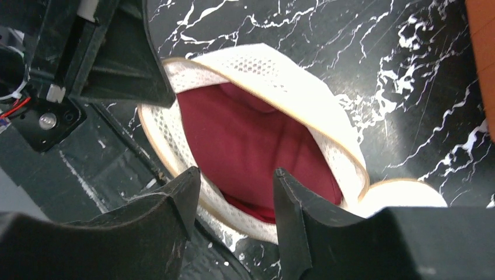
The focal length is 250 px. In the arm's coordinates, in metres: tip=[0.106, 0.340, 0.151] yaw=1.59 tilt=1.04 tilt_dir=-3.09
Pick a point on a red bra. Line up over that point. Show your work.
Red bra: at (251, 140)
Going straight down, the gripper lands at: (243, 176)
Gap right in the picture ~ 0.008 m
Gap up in the picture ~ 0.033 m
Picture right, in the arm's axes = (cos(yaw), sin(yaw)) = (cos(1.59), sin(1.59)) = (-0.019, 1.000)
Picture up, in the arm's axes = (-sin(yaw), cos(yaw)) = (-1.000, -0.019)
Move = gap right * picture right + gap up * picture up = 0.008 * (-0.019, 1.000) + 0.033 * (-1.000, -0.019) = (-0.033, 0.007) m
New position = tip + move = (0.106, 0.340) + (-0.033, 0.007) = (0.073, 0.347) m
Length of the move = sqrt((-0.033)**2 + 0.007**2) = 0.034 m
Lined up already (within 0.02 m)? 0.034 >= 0.02, so no
